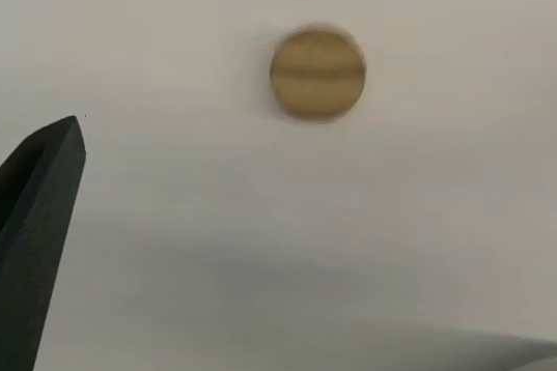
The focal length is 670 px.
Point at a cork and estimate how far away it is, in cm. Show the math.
Pixel: (318, 68)
Opposite edges: (270, 73), (364, 73)
Size in pixels = 364 - 270 = 94 px
Actual size ≈ 3.1 cm
Depth = focal length × actual size / size in pixels = 670 × 3.1 / 94 = 22.1 cm
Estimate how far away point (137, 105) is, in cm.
25.7
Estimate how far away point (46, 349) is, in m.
0.266
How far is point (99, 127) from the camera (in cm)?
25.8
